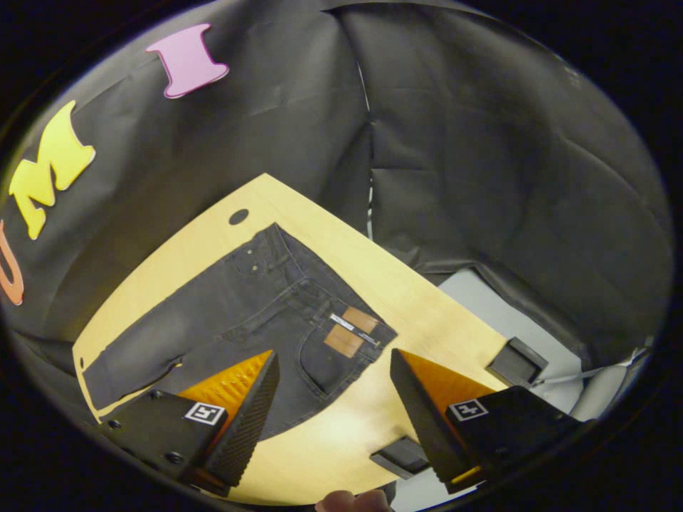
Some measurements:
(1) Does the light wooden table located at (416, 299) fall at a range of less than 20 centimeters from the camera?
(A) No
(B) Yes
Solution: (A) No
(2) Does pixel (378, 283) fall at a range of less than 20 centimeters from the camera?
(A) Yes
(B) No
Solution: (B) No
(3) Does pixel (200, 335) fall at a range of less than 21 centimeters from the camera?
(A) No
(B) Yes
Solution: (A) No
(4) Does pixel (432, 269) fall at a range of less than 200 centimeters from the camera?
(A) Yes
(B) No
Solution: (A) Yes
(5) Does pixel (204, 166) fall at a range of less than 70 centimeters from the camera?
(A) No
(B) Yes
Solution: (B) Yes
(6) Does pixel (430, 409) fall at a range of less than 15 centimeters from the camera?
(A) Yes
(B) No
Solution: (A) Yes
